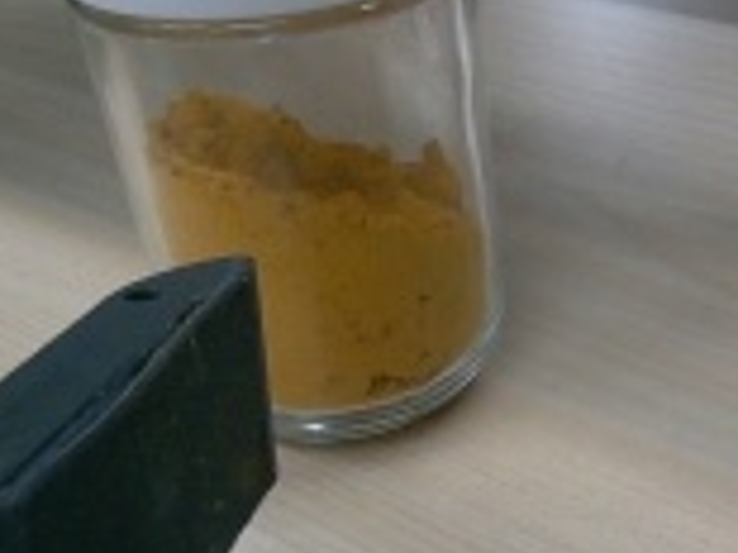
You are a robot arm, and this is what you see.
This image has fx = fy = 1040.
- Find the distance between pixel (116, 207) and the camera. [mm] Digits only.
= 295
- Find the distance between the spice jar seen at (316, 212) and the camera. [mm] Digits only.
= 179
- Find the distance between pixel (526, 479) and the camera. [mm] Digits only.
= 193
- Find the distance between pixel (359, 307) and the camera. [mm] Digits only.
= 188
